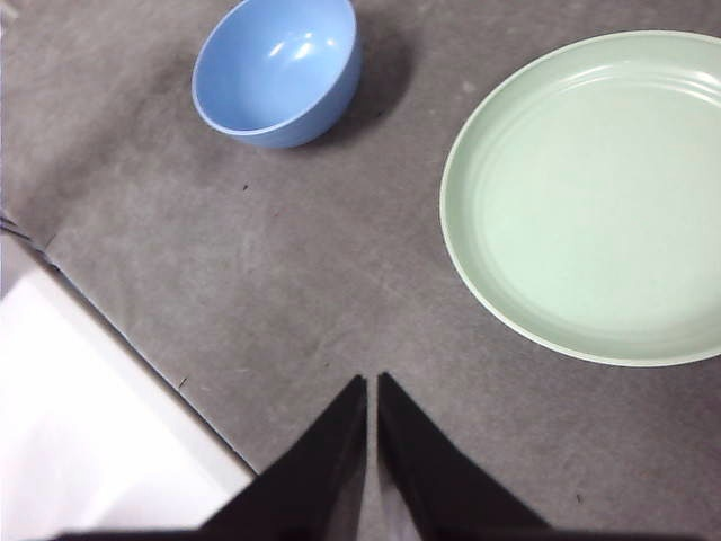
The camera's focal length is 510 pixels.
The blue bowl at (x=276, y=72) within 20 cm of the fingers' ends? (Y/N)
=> N.
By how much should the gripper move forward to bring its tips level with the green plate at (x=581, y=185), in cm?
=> 20.3 cm.
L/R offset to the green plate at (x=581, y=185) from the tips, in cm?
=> Right: 12.9 cm.
